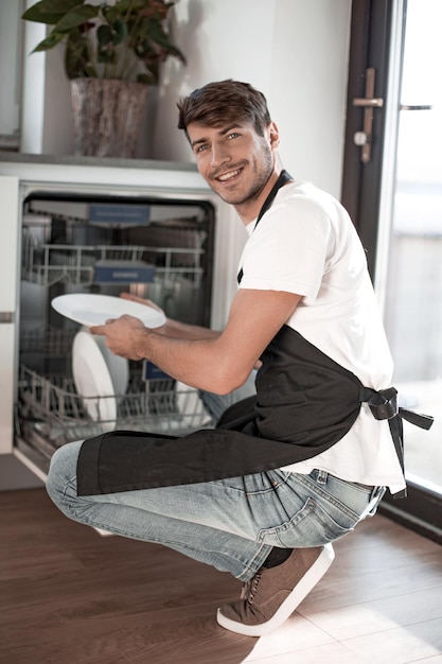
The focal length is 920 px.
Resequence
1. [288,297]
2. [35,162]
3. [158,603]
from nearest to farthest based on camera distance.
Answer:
1. [288,297]
2. [158,603]
3. [35,162]

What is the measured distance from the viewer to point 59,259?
2830mm

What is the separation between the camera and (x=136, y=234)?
9.44ft

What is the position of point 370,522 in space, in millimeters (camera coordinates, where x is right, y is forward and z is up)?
(424, 2613, -540)

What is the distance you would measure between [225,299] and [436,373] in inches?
26.4

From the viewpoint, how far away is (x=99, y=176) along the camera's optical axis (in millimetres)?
2553

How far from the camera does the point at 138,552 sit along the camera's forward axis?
7.61 feet

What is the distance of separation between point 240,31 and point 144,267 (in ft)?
2.53

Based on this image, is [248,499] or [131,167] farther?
[131,167]

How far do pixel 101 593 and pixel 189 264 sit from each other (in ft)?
3.77

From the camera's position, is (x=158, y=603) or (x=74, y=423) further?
(x=74, y=423)

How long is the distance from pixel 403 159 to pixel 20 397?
4.20 feet

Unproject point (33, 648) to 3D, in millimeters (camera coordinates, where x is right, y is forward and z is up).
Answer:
(-366, 1794, -616)

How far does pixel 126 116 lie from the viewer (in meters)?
2.96

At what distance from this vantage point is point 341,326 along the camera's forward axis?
5.70 feet

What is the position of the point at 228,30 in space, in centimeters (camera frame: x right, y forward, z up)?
(2, 279, 92)

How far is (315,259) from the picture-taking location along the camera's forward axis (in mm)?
1666

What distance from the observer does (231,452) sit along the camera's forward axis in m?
1.80

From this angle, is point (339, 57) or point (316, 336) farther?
point (339, 57)

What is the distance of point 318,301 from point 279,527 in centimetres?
45

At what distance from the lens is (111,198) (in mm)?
2668

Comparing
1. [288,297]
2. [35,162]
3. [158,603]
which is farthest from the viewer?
[35,162]

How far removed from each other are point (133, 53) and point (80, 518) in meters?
1.80
